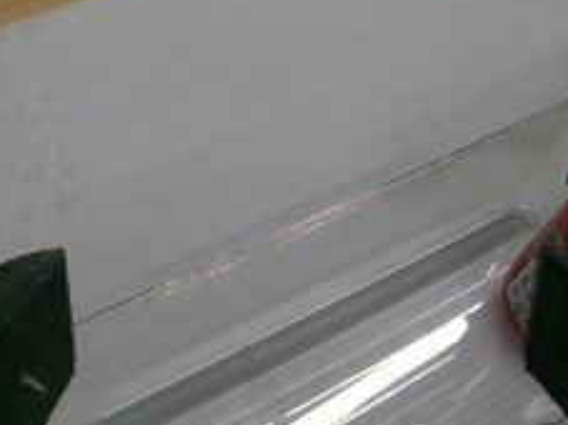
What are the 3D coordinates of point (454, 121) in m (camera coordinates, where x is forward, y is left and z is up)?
(0.342, -0.102, 0.055)

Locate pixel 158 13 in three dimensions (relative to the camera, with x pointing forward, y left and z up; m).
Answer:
(0.397, 0.092, 0.144)

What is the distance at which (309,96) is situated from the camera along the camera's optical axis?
35.1 cm

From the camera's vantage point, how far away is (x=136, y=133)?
32.5 cm

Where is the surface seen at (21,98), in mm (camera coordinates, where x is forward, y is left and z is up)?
(341, 169, 73)

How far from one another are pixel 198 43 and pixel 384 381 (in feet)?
0.84

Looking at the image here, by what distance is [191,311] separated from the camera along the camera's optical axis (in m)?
0.26

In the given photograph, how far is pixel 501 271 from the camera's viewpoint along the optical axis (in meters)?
0.28

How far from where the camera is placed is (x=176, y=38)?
1.248 feet

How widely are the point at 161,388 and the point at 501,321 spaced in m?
0.16

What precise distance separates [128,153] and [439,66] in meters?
0.21

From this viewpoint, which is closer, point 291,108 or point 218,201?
point 218,201

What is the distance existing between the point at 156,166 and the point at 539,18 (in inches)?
11.53

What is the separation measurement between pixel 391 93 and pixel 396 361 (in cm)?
18.0

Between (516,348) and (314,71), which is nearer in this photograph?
(516,348)

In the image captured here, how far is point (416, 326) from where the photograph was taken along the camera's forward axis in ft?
0.84

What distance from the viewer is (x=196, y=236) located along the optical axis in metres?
0.28

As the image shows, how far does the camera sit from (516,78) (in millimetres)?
367

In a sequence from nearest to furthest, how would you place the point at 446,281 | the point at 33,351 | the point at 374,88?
the point at 33,351 < the point at 446,281 < the point at 374,88

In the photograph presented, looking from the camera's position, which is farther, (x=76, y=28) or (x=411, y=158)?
(x=76, y=28)

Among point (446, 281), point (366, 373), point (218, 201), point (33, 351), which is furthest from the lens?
point (218, 201)

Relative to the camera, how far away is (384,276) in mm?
271

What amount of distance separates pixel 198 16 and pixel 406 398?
0.977 ft
